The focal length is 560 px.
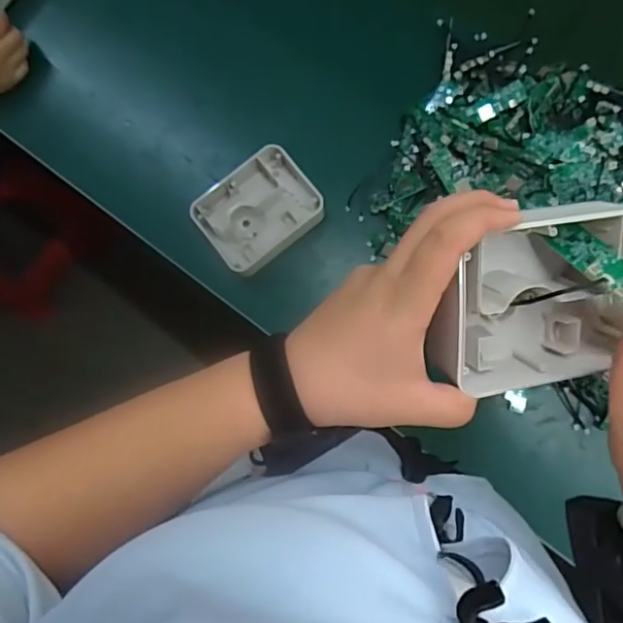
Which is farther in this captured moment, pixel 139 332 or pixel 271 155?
pixel 139 332

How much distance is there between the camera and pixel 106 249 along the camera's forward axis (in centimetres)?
124.1

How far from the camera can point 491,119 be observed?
595mm

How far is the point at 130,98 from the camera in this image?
67.6cm

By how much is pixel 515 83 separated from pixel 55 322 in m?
1.08

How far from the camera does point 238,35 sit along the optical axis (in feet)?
2.20

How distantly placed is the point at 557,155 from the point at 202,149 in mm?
392

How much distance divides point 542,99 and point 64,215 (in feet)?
3.23

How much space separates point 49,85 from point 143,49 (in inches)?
4.89

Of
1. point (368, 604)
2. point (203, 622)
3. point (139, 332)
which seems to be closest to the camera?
point (203, 622)

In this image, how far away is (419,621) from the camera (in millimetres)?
200

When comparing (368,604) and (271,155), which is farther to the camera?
(271,155)

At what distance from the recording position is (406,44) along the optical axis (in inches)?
27.80

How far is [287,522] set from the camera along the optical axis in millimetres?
246

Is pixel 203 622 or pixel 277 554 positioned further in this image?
pixel 277 554

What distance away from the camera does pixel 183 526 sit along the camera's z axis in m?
0.24

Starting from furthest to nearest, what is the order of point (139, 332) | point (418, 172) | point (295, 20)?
1. point (139, 332)
2. point (295, 20)
3. point (418, 172)

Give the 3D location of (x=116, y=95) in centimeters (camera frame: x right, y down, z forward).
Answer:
(-23.7, -26.3, 68.1)

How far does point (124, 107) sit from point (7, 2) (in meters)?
0.19

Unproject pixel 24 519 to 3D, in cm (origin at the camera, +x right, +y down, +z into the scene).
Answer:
(-15.1, 11.0, 29.4)

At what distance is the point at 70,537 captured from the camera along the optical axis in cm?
29.6

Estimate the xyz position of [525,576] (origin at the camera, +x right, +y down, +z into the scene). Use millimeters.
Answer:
(92, 114, 239)

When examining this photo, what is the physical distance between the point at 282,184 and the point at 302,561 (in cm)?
49.8
